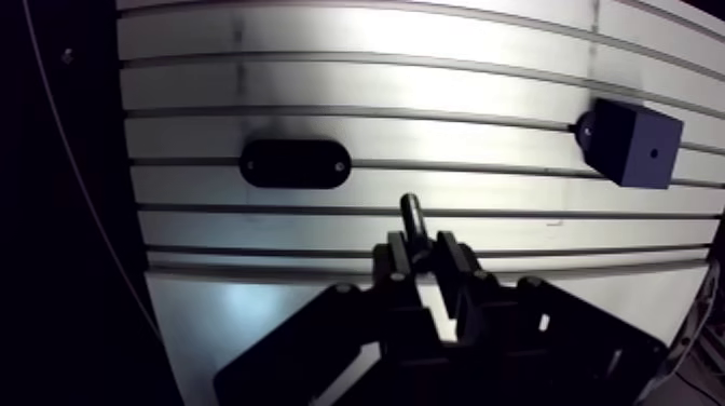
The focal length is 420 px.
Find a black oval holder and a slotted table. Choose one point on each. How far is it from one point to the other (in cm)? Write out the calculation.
Black oval holder: at (295, 163), depth ~ 37.0 cm
Slotted table: at (432, 77), depth ~ 35.7 cm
Gap across the image ~ 14.6 cm
Depth gap = 37.0 - 35.7 = 1.3 cm
Total distance = sqrt(gap across the image**2 + depth gap**2) = sqrt(14.6**2 + 1.3**2) = 14.7 cm
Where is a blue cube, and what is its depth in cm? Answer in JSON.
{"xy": [633, 144], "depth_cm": 31.5}
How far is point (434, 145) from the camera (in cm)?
38.6
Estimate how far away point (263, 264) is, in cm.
43.3
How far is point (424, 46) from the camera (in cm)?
34.5
